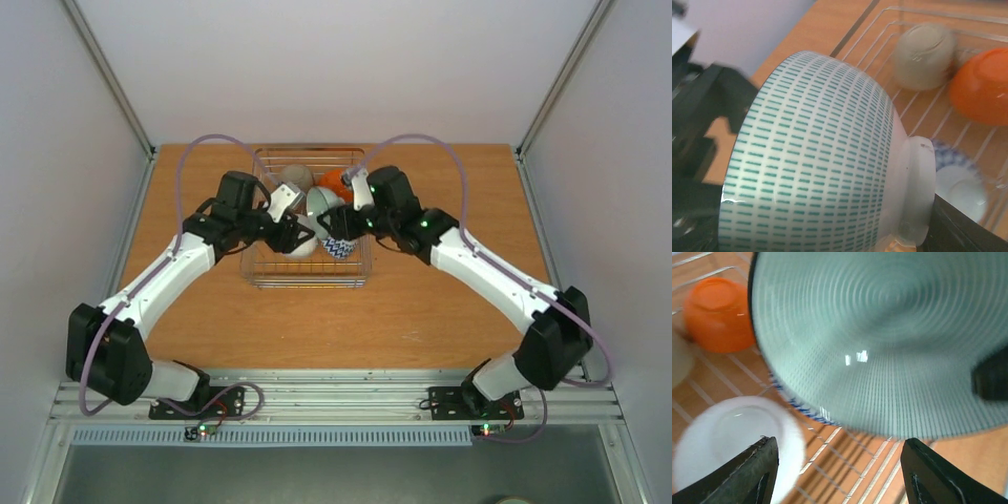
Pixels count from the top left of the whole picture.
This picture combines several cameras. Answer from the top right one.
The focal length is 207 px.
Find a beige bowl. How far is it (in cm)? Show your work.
Location: (924, 55)
Edges: (913, 90), (931, 23)
Size in the image = √((931 − 913)² + (90 − 23)²) = 69 px
True size ≈ 10.7 cm
Depth = focal length × true size / size in the image = 207 × 10.7 / 69 = 32.1 cm
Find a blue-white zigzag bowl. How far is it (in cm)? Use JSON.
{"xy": [958, 178], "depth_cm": 19.5}
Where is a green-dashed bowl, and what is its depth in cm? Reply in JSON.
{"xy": [819, 157], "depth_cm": 6.1}
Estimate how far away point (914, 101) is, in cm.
36.7
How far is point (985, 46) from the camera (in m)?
0.360
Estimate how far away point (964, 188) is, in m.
0.192
